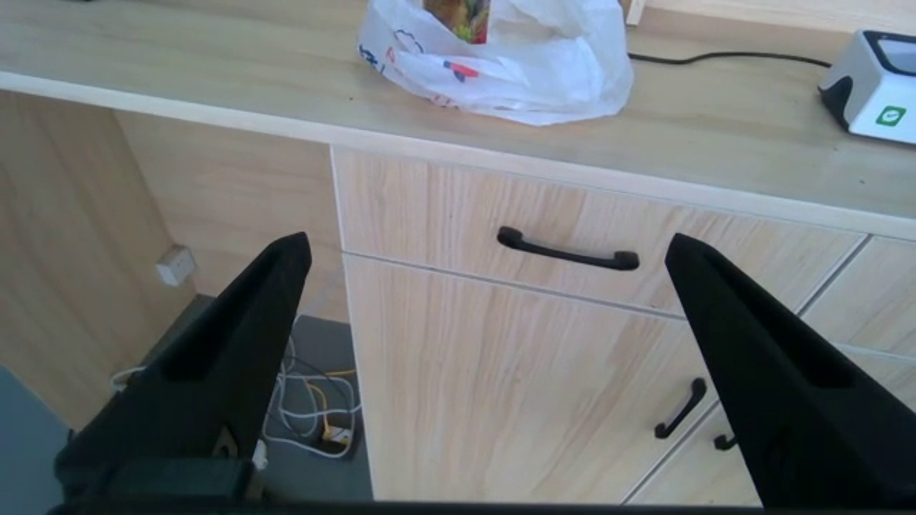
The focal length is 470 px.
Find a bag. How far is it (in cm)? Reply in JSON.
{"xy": [548, 73], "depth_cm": 34.8}
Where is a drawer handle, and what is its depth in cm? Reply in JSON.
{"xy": [624, 262], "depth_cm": 42.2}
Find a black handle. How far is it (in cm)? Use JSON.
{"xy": [697, 386], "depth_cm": 52.9}
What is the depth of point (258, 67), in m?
0.47
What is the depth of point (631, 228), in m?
0.41
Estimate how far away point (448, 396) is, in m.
0.66
